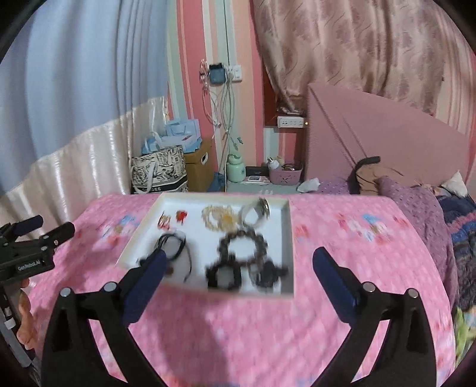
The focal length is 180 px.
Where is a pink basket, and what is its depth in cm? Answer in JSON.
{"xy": [280, 176], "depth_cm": 102.4}
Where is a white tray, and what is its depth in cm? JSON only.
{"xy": [202, 241], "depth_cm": 37.3}
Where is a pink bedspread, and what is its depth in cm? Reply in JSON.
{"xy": [197, 339], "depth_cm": 21.1}
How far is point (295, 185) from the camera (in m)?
1.037
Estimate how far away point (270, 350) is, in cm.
19.2
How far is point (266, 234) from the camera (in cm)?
37.8
